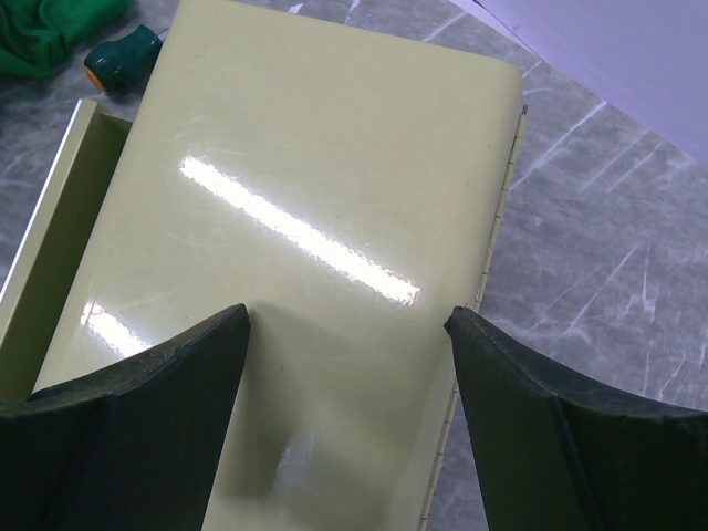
checking depth order, the spot at pixel (156, 206) or the spot at pixel (614, 351) nearer the camera? The spot at pixel (156, 206)
what depth is the spot at pixel (449, 53) at 162 millimetres
Less than 720 millimetres between the lens and the spot at pixel (674, 352)? (Y/N) Y
Camera-wise, the spot at pixel (180, 236) or the spot at pixel (639, 287), which is closer? The spot at pixel (180, 236)
Range to the spot at pixel (354, 351)? 148 millimetres
Estimate the real-world distance between the spot at pixel (639, 287) and the spot at pixel (156, 206). 379 millimetres
